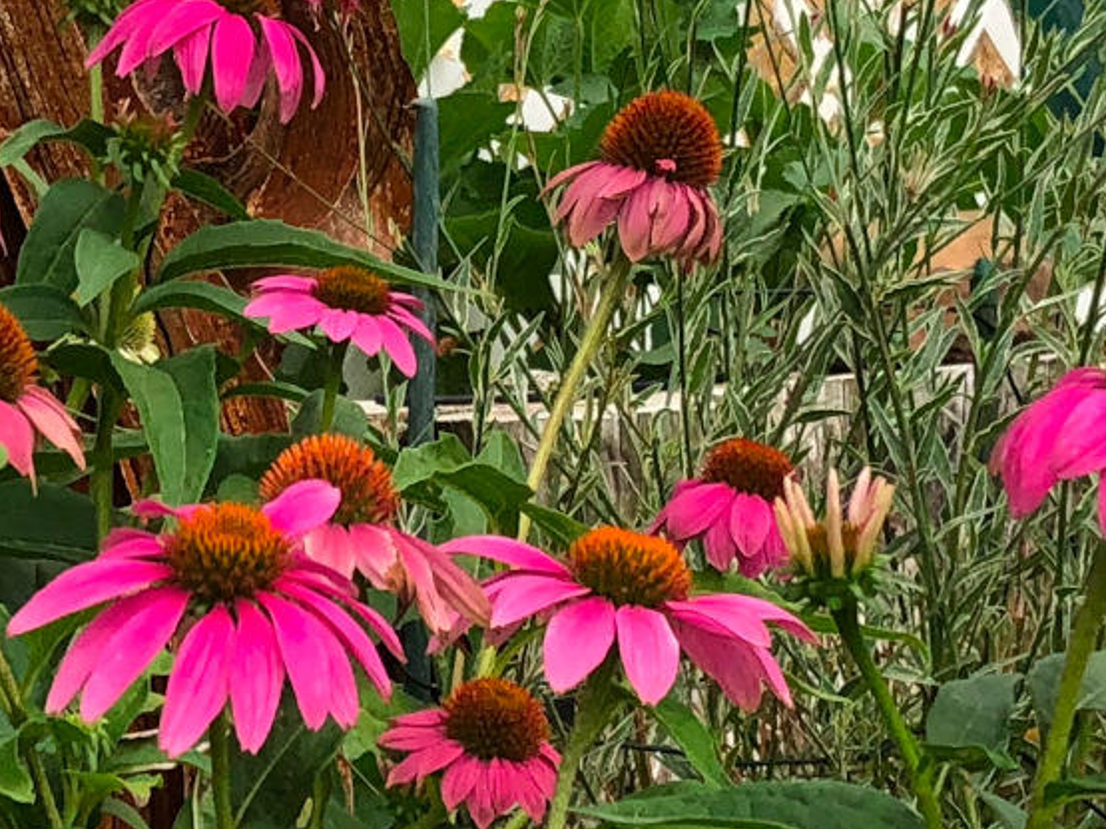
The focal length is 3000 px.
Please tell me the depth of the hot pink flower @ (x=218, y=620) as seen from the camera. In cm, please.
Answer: 71.6 centimetres
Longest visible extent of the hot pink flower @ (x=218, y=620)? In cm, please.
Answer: 8.9 centimetres
